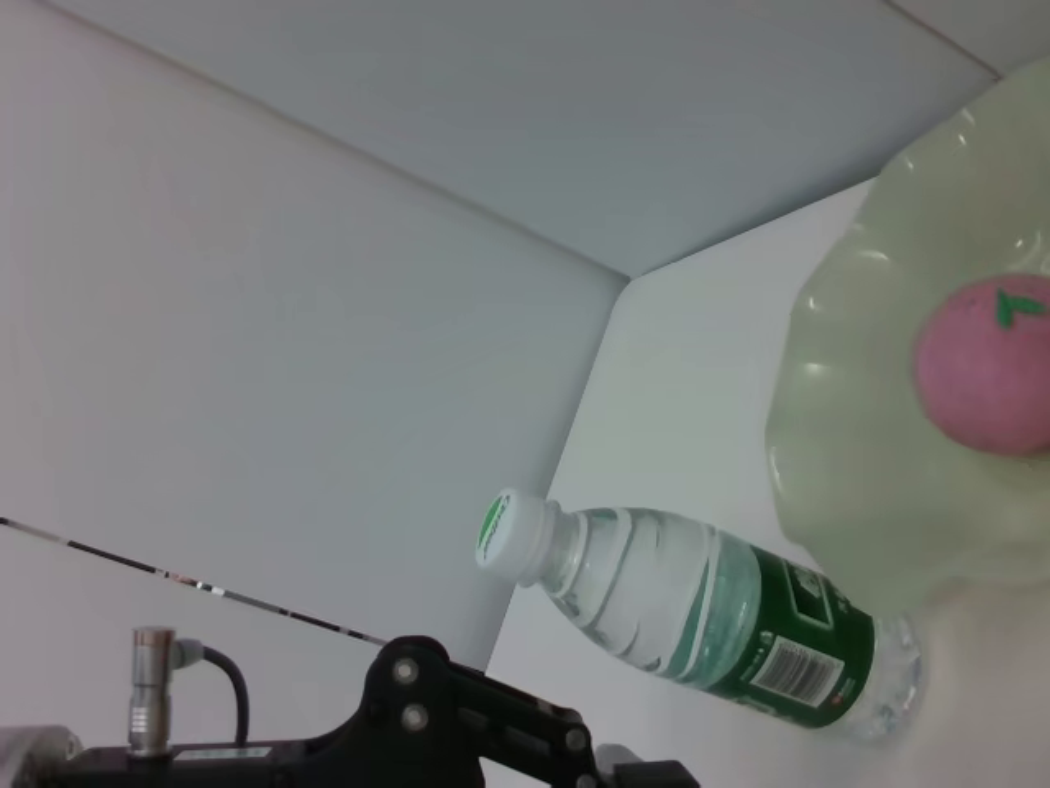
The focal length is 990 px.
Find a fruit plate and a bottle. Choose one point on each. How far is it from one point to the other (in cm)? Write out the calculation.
Fruit plate: at (903, 509), depth ≈ 40.2 cm
Bottle: at (683, 600), depth ≈ 35.4 cm
Difference across the image ≈ 9.9 cm
Depth difference = 40.2 - 35.4 = 4.8 cm
Straight-line distance = sqrt(difference across the image^2 + depth difference^2) = sqrt(9.9^2 + 4.8^2) = 11.0 cm
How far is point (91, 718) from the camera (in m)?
0.71
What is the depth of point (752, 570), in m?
0.36
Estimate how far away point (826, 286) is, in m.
0.46
